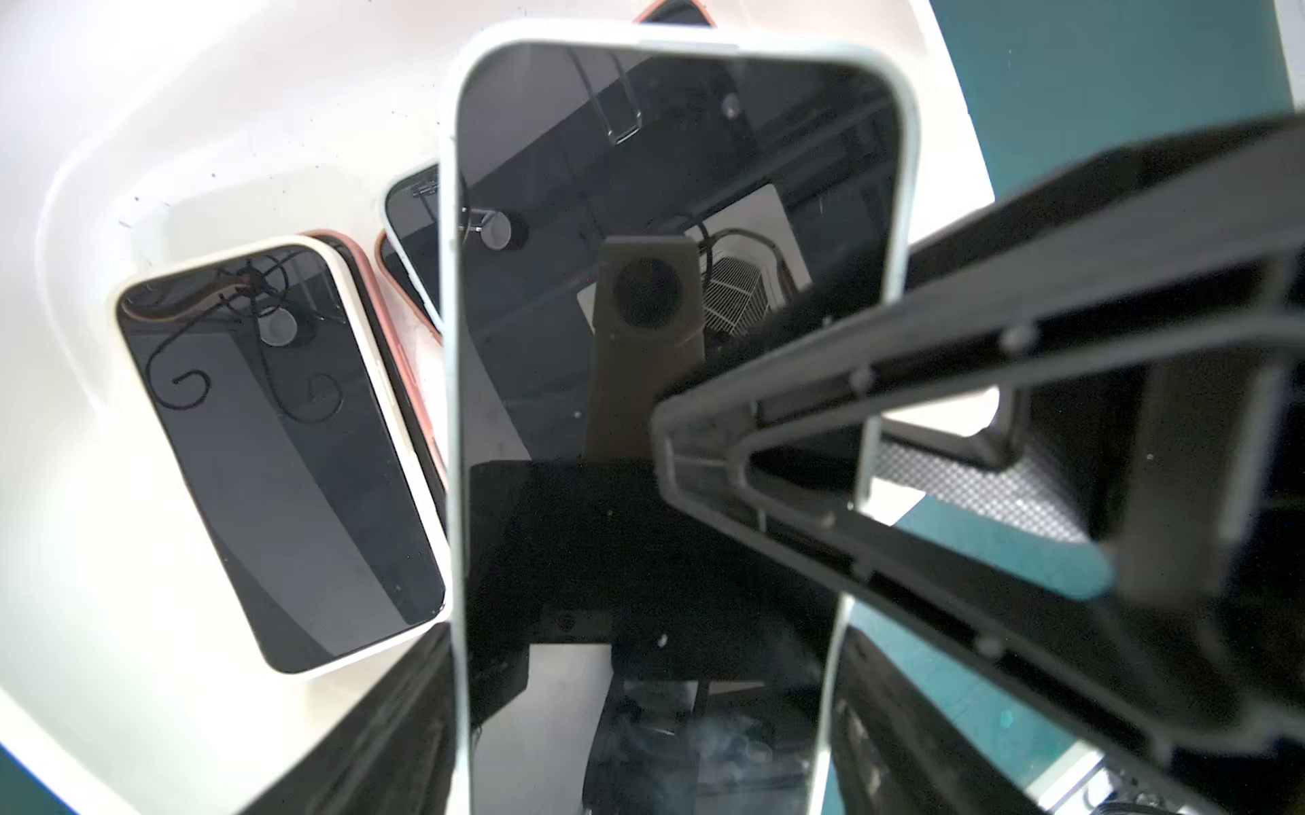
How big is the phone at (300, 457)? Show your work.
True span ≈ 14.6 cm
Endpoints: (227, 253), (369, 649)
Span in pixels = √((369 - 227)² + (649 - 253)²) = 421 px
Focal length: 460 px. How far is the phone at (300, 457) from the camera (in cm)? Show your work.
Distance from the camera = focal length · true span / span in pixels = 460 · 14.6 / 421 = 16.0 cm
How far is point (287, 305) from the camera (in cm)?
16.5
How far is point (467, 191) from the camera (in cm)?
7.8
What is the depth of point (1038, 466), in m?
0.079
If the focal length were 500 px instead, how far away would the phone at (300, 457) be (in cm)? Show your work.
Distance from the camera = focal length · true span / span in pixels = 500 · 14.6 / 421 = 17.3 cm
